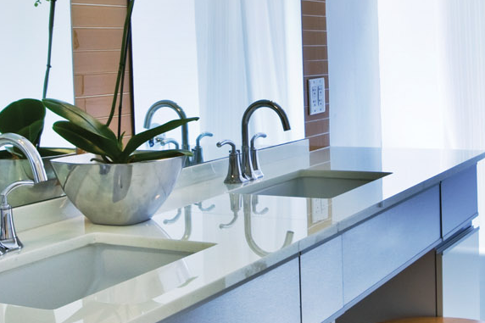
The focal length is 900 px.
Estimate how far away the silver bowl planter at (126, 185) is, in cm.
170.0
